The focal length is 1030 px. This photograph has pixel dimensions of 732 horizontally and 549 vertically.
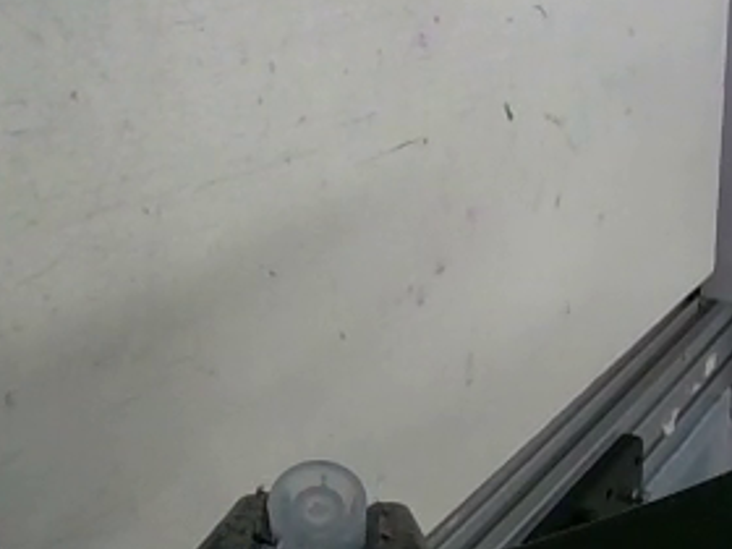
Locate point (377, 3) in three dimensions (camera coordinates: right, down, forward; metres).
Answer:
(0.004, -0.085, 0.338)

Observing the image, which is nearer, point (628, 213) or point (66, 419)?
point (66, 419)

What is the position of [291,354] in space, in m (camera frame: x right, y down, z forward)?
(-0.023, 0.025, 0.321)

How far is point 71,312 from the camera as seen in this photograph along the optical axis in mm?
249

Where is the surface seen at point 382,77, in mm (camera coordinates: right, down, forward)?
(6, -63, 344)

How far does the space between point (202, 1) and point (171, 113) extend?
0.03m

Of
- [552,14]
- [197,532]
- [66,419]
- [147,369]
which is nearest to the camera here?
[66,419]

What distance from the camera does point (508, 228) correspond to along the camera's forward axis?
0.43 metres

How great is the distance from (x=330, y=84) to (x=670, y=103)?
0.993 feet

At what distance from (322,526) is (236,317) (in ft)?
0.54

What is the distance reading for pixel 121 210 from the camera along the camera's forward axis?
0.26m

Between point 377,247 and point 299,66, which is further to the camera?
point 377,247

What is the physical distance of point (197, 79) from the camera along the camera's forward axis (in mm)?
276

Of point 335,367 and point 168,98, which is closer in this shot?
point 168,98

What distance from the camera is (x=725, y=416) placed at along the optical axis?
741mm

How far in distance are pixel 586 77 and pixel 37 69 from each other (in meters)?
0.30

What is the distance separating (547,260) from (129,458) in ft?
0.82

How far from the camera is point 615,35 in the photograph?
0.49 meters

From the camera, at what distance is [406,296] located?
0.37 meters

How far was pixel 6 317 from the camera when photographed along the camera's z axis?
23.3 centimetres

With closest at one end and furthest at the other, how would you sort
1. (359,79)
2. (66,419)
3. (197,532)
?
1. (66,419)
2. (197,532)
3. (359,79)

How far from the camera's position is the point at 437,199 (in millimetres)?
382

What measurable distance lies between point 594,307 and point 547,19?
0.496ft
